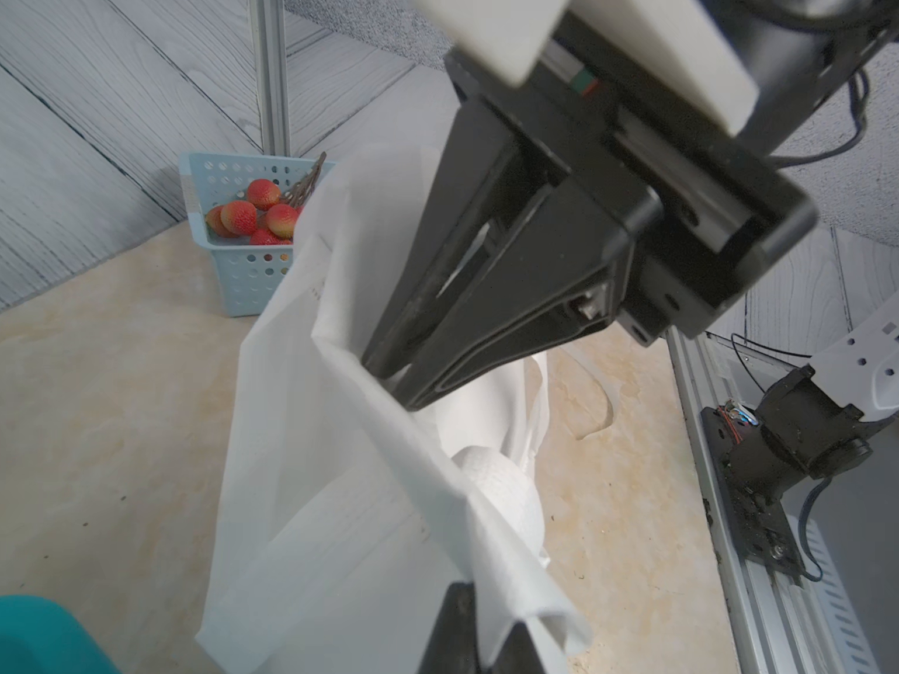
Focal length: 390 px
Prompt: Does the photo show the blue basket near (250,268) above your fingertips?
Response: Yes

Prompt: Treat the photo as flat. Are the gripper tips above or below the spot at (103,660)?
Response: Above

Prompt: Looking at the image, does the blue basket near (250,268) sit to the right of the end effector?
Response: No

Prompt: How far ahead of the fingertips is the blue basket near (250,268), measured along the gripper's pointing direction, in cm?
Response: 32.0 centimetres

